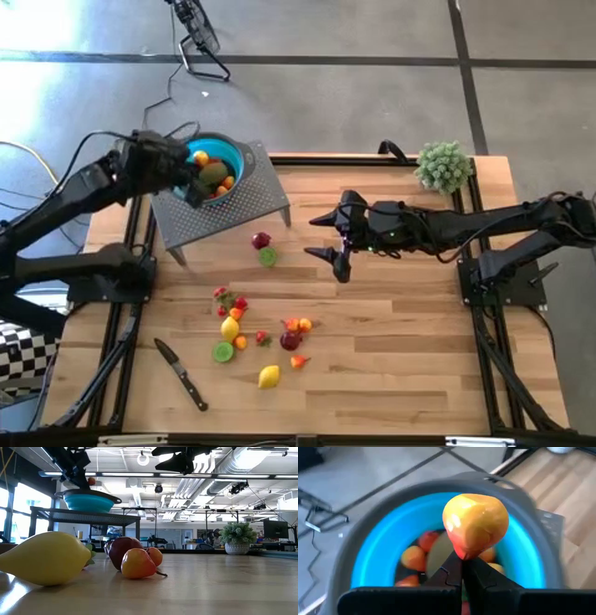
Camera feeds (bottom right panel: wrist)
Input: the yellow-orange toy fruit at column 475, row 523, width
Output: 3.4cm.
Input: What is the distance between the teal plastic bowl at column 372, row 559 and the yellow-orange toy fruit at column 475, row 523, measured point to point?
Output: 13.8cm.
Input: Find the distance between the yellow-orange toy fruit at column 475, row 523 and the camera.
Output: 7.5cm.
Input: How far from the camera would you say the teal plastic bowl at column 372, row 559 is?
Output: 16.7cm.
